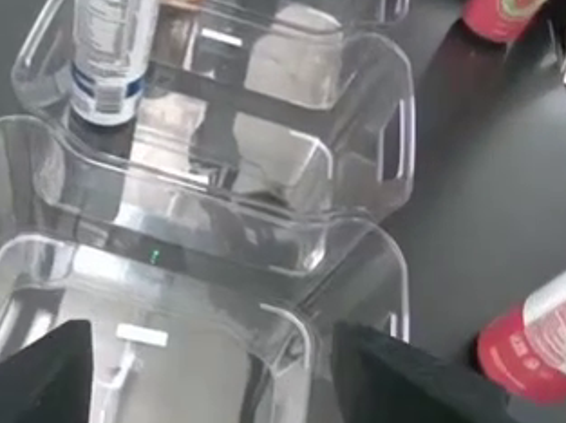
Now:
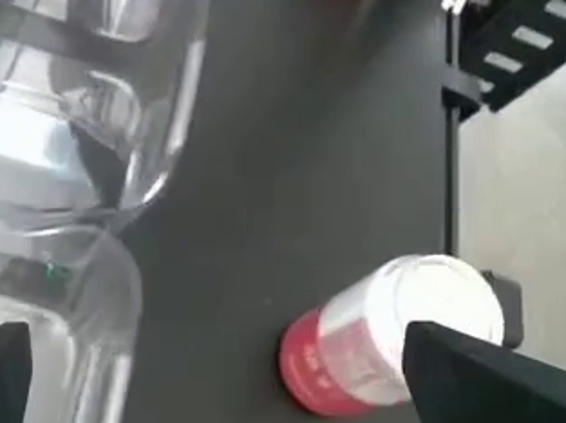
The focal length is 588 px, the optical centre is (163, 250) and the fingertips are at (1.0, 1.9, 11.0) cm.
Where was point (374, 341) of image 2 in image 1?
out of view
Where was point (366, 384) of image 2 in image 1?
out of view
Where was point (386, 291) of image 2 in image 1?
out of view
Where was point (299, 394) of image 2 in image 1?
[501, 381]
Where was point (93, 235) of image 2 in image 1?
[360, 225]
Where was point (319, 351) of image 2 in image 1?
[526, 336]
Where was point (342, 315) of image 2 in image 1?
[550, 299]
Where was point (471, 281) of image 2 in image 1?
out of view
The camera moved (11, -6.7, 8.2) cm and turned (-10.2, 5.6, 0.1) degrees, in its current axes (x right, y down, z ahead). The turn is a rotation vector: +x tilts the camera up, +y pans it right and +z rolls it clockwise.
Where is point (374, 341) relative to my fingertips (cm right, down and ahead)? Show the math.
In image 1: out of view, so can't triangulate
Depth ≈ 26.7 cm
Right of the camera = (x − centre x) × depth / focal length = (374 − 163) × 26.7 / 588 = 9.6 cm
Down from the camera = (y − centre y) × depth / focal length = (341 − 250) × 26.7 / 588 = 4.1 cm
Offset = (right, down, depth) − fingertips = (9.6, 4.1, 26.7) − (1.0, 1.9, 11.0) = (8.6, 2.2, 15.7) cm
Would the fingertips close on that exact spot? no
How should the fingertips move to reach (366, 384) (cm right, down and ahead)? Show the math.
In image 1: out of view, so can't triangulate
Depth ≈ 28.5 cm
Right of the camera = (x − centre x) × depth / focal length = (366 − 163) × 28.5 / 588 = 9.8 cm
Down from the camera = (y − centre y) × depth / focal length = (384 − 250) × 28.5 / 588 = 6.5 cm
Offset = (right, down, depth) − fingertips = (9.8, 6.5, 28.5) − (1.0, 1.9, 11.0) = (8.8, 4.6, 17.5) cm
Would the fingertips close on that exact spot? no
